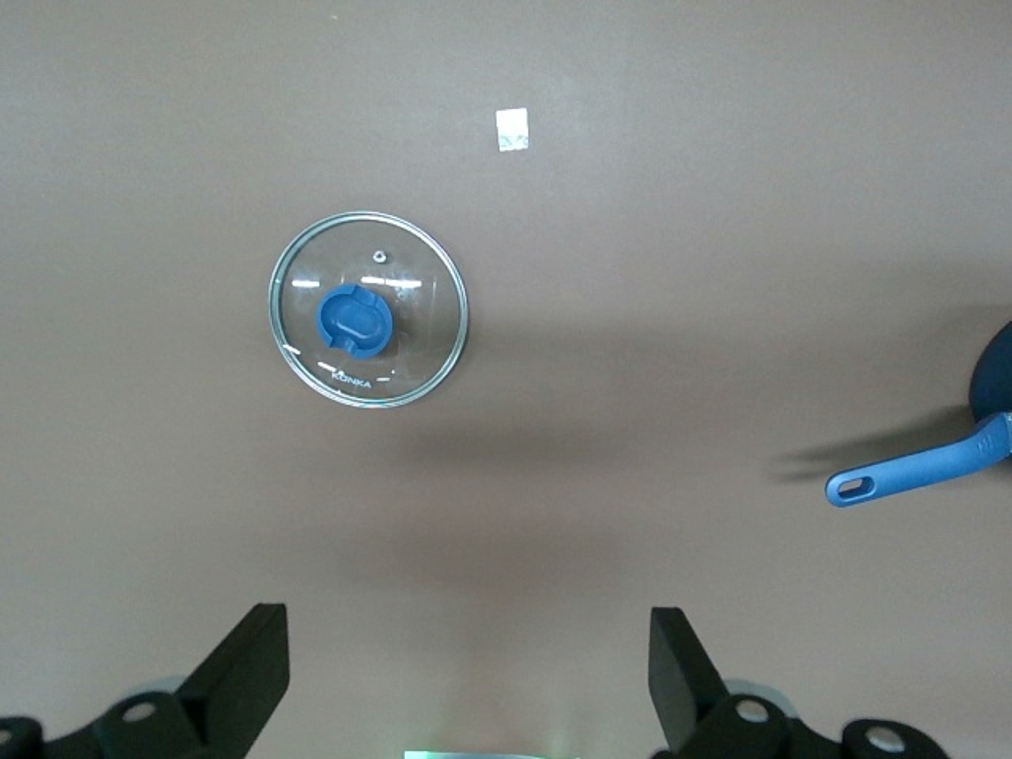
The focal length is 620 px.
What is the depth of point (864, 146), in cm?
49.6
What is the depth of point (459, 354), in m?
0.536
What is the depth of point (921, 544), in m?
0.594
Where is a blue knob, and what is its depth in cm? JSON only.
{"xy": [353, 315], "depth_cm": 48.2}
